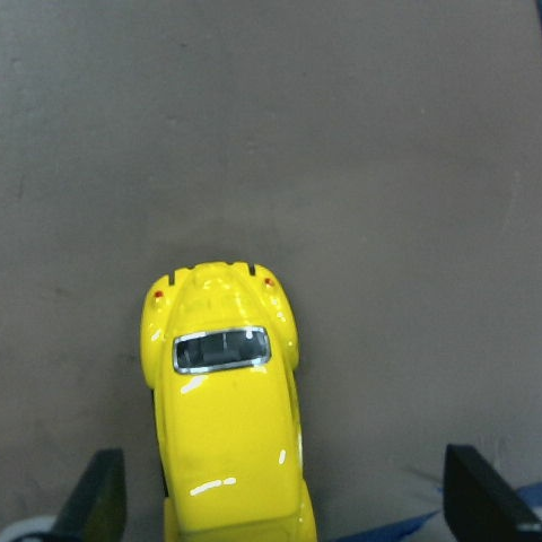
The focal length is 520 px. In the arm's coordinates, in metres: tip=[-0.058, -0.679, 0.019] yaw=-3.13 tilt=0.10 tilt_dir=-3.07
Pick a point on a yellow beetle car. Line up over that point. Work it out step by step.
Yellow beetle car: at (219, 338)
Going straight down, the gripper lands at: (282, 463)
Gap right in the picture ≈ -0.020 m
Gap up in the picture ≈ 0.041 m
Picture right, in the arm's axes = (cos(yaw), sin(yaw)) = (cos(-3.13), sin(-3.13)) = (-1.000, -0.012)
Picture up, in the arm's axes = (-sin(yaw), cos(yaw)) = (0.012, -1.000)
Move = gap right × picture right + gap up × picture up = -0.020 × (-1.000, -0.012) + 0.041 × (0.012, -1.000) = (0.020, -0.041) m
Goal = tip + move = (-0.058, -0.679) + (0.020, -0.041) = (-0.038, -0.720) m
Length of the move = √(0.020² + (-0.041)²) = 0.046 m
Lined up before moving (within 0.02 m)? 0.046 ≥ 0.02, so no
